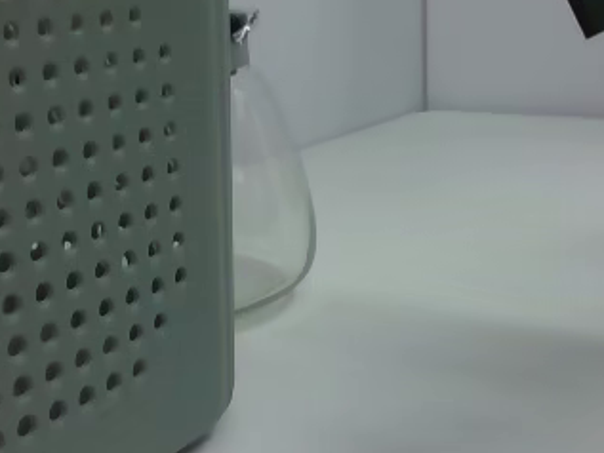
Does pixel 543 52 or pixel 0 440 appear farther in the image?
pixel 543 52

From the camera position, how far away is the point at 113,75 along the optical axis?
0.286 m

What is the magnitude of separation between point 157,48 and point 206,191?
0.147ft

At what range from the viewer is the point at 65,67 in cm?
27.2

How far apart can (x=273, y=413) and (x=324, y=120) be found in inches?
17.92

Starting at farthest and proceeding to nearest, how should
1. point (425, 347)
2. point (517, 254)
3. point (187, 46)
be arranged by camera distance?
1. point (517, 254)
2. point (425, 347)
3. point (187, 46)

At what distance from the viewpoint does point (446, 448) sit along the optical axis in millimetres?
343

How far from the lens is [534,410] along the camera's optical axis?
0.367m

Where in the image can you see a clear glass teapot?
[269, 198]

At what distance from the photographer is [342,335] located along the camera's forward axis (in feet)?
1.430

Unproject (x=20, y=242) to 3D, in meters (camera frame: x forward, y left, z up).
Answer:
(0.267, 0.065, -0.004)

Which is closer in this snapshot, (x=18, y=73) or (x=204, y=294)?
(x=18, y=73)

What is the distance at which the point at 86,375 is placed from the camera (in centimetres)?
29.1

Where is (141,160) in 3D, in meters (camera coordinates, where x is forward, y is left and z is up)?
(0.299, 0.041, 0.017)

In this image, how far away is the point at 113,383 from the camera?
30.3cm

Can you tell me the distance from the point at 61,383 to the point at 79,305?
0.065 ft

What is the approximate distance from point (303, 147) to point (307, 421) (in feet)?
1.455

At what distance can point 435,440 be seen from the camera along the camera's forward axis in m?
0.349
